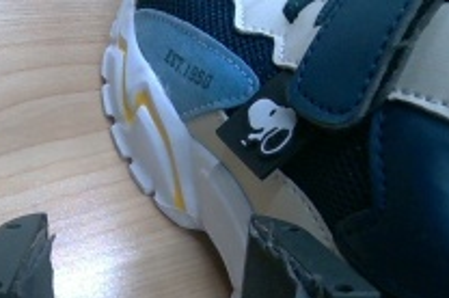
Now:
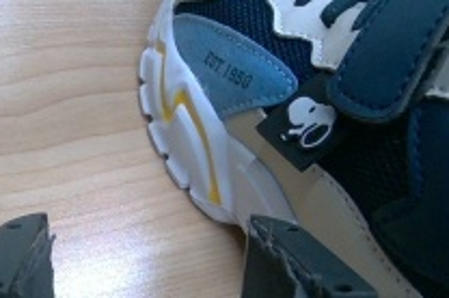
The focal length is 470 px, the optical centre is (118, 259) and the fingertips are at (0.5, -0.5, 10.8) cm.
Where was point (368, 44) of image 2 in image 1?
[328, 43]
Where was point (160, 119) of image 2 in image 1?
[123, 121]
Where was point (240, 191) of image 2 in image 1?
[205, 197]
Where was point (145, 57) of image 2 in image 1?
[108, 54]
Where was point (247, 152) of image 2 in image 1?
[210, 156]
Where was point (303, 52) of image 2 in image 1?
[265, 50]
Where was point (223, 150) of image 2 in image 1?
[186, 153]
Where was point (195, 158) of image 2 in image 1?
[158, 162]
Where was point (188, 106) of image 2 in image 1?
[150, 108]
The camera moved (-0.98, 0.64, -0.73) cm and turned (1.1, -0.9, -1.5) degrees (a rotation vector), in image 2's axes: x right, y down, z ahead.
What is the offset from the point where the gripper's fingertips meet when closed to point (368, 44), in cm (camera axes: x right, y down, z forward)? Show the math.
In image 1: (328, 43)
Lens distortion: small
Without the rotation = (328, 43) rotated by (-1.1, 0.9, 1.5) degrees = (341, 58)
Shift in x = 341 − 368 = -27 px
Pixels from centre = 341 − 118 = 223 px
Depth = (focal length × move right − pixels from centre × move ahead) ÷ shift = (470 × (-0.98) − 223 × (-0.73)) ÷ (-27) = (-460.6 − (-162.79)) ÷ (-27) = -297.81 ÷ (-27) = 11.0 cm
Right of the camera = (x − centre x) × depth ÷ focal length = (368 − 118) × 11.0 ÷ 470 = 5.9 cm
Down from the camera = (y − centre y) × depth ÷ focal length = (44 − 259) × 11.0 ÷ 470 = -5.0 cm
From the fingertips = (right, down, depth) − fingertips = (5.9, -5.0, 11.0) − (0.5, -0.5, 10.8) = (5.4, -4.5, 0.2) cm
If I closed now, would that point be between the fingertips? no
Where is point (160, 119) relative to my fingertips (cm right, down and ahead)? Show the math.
In image 1: (123, 121)
Lens distortion: small
Without the rotation = (123, 121) rotated by (-1.1, 0.9, 1.5) degrees = (134, 131)
Shift in x = 134 − 160 = -26 px
Pixels from centre = 134 − 118 = 16 px
Depth = (focal length × move right − pixels from centre × move ahead) ÷ shift = (470 × (-0.98) − 16 × (-0.73)) ÷ (-26) = (-460.6 − (-11.68)) ÷ (-26) = -448.92 ÷ (-26) = 17.3 cm
Right of the camera = (x − centre x) × depth ÷ focal length = (160 − 118) × 17.3 ÷ 470 = 1.5 cm
Down from the camera = (y − centre y) × depth ÷ focal length = (119 − 259) × 17.3 ÷ 470 = -5.2 cm
From the fingertips = (right, down, depth) − fingertips = (1.5, -5.2, 17.3) − (0.5, -0.5, 10.8) = (1.0, -4.7, 6.5) cm
If I closed now, would that point be between the fingertips? no
